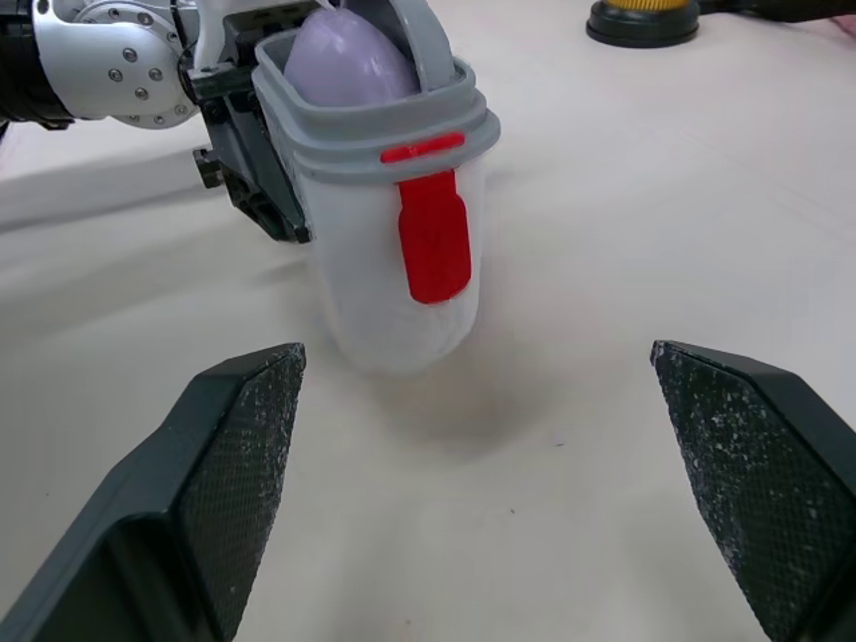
Quick question, how long is the red plastic latch, in centimetres? Round it.
My estimate is 3cm.

From where this photo was taken, how far away is the red plastic latch, in centimetres? Round it.
11cm from the camera.

